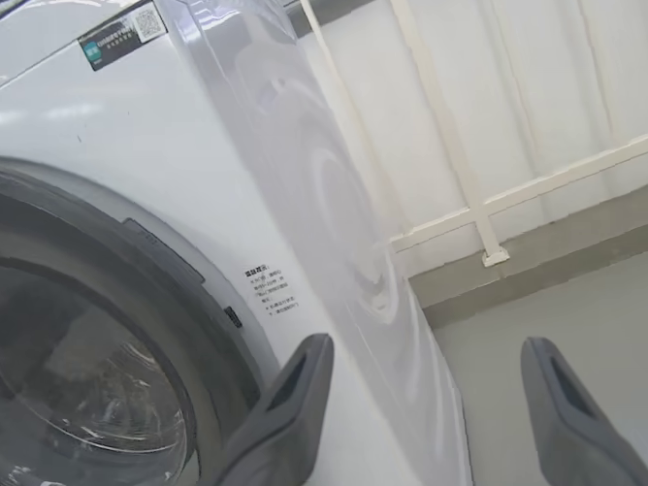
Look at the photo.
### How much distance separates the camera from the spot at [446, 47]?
105.2 cm

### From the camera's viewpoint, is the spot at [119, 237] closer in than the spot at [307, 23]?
yep

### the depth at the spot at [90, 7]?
37.5 cm

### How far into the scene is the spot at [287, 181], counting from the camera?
44.3 cm

